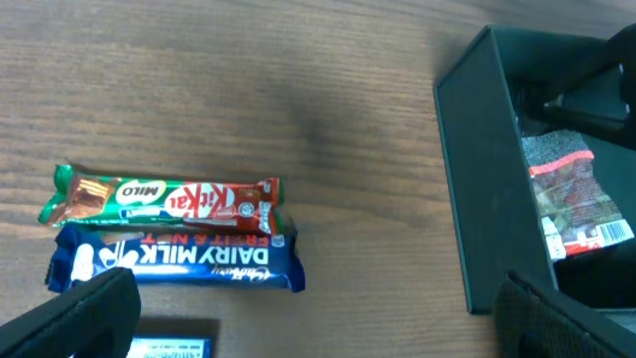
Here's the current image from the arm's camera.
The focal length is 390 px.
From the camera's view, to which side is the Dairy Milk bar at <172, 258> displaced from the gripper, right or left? left
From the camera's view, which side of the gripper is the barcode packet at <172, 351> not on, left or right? right
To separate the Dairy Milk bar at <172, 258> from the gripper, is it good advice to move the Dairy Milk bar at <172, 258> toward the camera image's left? yes
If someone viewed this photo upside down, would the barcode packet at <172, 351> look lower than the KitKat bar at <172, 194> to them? no
